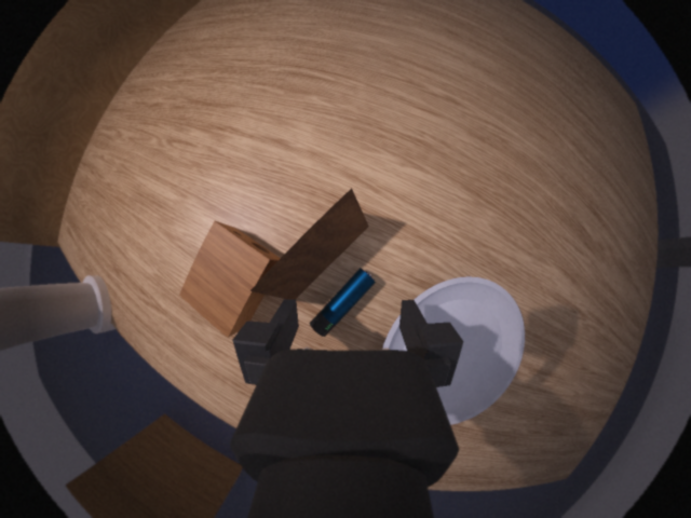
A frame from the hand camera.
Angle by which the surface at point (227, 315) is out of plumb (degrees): 90
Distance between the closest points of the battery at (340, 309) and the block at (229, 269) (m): 0.05
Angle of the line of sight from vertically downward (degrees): 3
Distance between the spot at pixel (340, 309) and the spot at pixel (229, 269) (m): 0.10
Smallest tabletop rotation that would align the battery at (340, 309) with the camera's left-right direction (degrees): 48
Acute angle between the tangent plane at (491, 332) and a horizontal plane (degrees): 0
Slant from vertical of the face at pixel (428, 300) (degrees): 53
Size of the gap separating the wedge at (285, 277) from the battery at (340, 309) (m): 0.02
